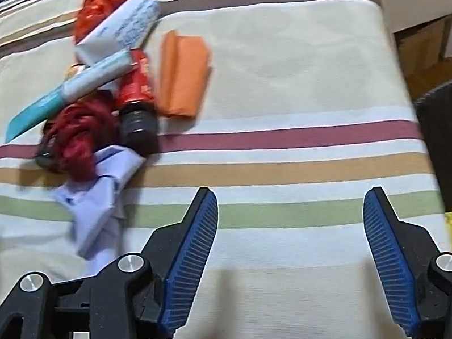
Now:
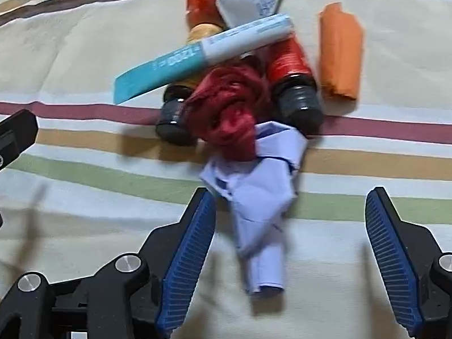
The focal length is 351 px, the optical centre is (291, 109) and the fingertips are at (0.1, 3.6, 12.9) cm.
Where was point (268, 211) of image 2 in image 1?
[93, 221]
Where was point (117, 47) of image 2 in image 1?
[25, 93]
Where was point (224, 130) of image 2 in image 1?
[64, 156]
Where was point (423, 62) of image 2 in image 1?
[271, 71]
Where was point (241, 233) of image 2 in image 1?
[78, 240]
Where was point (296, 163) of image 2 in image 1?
[121, 179]
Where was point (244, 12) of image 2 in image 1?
[106, 51]
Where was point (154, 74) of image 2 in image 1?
[30, 115]
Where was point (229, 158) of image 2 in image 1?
[75, 179]
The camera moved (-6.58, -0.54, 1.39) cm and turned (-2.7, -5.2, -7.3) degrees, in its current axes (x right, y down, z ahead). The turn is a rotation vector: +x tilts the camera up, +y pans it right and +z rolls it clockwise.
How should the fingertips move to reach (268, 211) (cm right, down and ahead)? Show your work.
In image 1: (93, 221)
Lens distortion: too large to triangulate
Estimated depth ~ 11.8 cm
Right of the camera = (x - centre x) * depth / focal length = (268 - 291) * 11.8 / 351 = -0.8 cm
Down from the camera = (y - centre y) * depth / focal length = (211 - 109) * 11.8 / 351 = 3.4 cm
Offset = (right, down, depth) - fingertips = (-0.8, 3.4, 11.8) - (0.1, 3.6, 12.9) = (-0.9, -0.2, -1.1) cm
Between the fingers? yes
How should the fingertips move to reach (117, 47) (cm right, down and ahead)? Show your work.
In image 1: (25, 93)
Lens distortion: too large to triangulate
Estimated depth ~ 22.5 cm
Right of the camera ~ -12.4 cm
Down from the camera ~ -4.4 cm
Offset = (right, down, depth) - fingertips = (-12.4, -4.4, 22.5) - (0.1, 3.6, 12.9) = (-12.5, -8.0, 9.6) cm
Between the fingers? no
